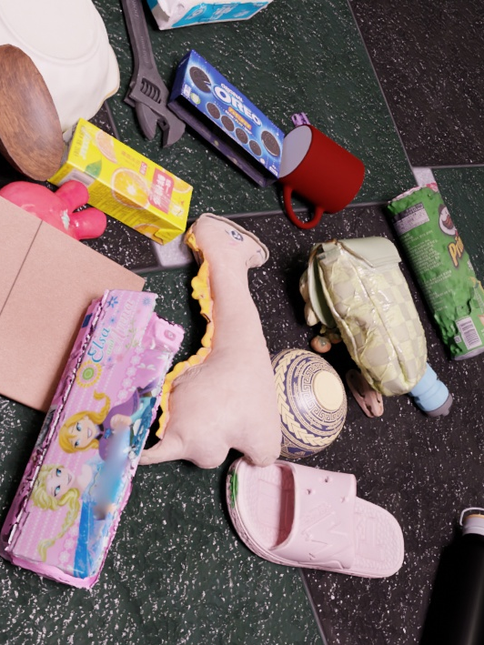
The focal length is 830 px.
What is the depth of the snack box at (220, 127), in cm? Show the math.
Endpoints: (175, 71), (280, 168)
True span: about 15.6 cm
Apparent span = sqrt((280 - 175)^2 + (168 - 71)^2) = 143 px
Distance = focal length * true span / apparent span = 830 * 15.6 / 143 = 90.5 cm
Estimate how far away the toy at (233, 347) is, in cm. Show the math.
Endpoints: (249, 231), (201, 468)
True span: about 22.8 cm
Apparent span = sqrt((249 - 201)^2 + (468 - 231)^2) = 242 px
Distance = focal length * true span / apparent span = 830 * 22.8 / 242 = 78.2 cm
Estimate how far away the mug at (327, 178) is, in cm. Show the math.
Endpoints: (301, 113), (301, 229)
True span: about 13.3 cm
Apparent span = 229 - 113 = 116 px
Distance = focal length * true span / apparent span = 830 * 13.3 / 116 = 95.2 cm
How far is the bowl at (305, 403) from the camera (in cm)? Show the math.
Endpoints: (296, 348), (306, 456)
True span: about 11.1 cm
Apparent span = sqrt((306 - 296)^2 + (456 - 348)^2) = 108 px
Distance = focal length * true span / apparent span = 830 * 11.1 / 108 = 85.3 cm
